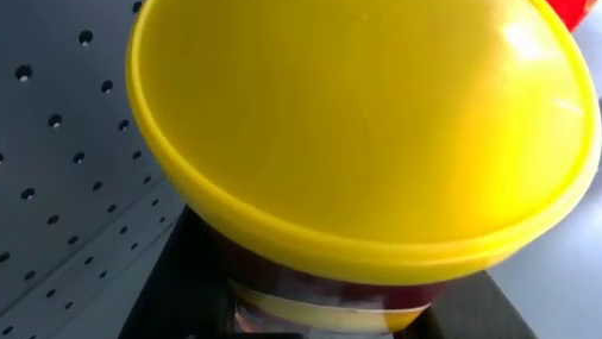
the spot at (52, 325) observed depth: 21.9cm
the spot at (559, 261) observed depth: 26.7cm
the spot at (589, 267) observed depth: 26.6cm
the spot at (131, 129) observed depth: 20.0cm
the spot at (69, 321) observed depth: 22.8cm
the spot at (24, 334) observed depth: 20.6cm
